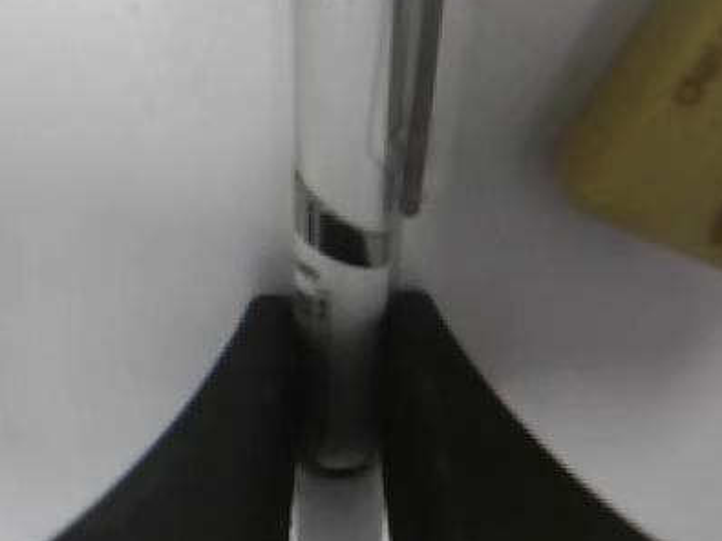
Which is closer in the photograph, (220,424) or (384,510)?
(220,424)

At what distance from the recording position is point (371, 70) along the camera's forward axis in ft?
0.27

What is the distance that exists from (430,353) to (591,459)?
0.128 ft

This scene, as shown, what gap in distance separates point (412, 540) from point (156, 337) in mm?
40

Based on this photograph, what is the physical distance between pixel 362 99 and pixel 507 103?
0.02m

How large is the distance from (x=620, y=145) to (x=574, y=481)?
0.03 metres

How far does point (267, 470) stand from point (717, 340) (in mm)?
62

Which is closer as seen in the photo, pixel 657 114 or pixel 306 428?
pixel 657 114

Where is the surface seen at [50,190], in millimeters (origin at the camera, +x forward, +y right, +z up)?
(100, -35, 9)

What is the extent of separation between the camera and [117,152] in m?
0.10

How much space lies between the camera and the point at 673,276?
0.360ft

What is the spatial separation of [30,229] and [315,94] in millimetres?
40

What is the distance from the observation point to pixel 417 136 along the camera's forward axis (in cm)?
9.5

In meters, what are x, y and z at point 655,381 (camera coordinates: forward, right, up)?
(0.119, 0.038, -0.014)

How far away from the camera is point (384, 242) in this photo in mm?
95

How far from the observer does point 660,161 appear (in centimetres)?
8.7

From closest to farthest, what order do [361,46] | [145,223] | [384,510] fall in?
[361,46] < [145,223] < [384,510]

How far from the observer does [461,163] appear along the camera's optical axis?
0.326 ft

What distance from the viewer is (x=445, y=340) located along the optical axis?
10.5 cm

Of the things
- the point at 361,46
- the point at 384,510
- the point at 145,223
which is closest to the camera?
the point at 361,46

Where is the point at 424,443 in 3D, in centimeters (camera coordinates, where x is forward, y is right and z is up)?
(8.6, 0.6, -1.6)

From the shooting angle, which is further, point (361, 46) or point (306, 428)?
point (306, 428)

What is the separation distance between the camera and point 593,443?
12.6cm
